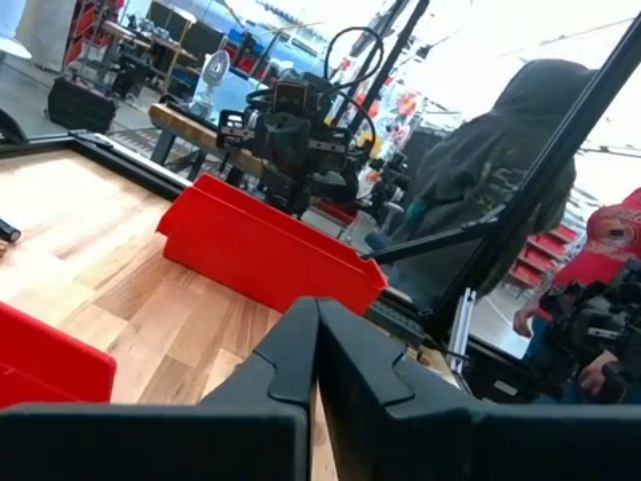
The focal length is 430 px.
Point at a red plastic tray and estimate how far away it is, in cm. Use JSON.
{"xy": [238, 241], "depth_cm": 54.3}
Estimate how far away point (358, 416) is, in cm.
6.9
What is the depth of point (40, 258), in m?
0.42
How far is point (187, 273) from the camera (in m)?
0.55
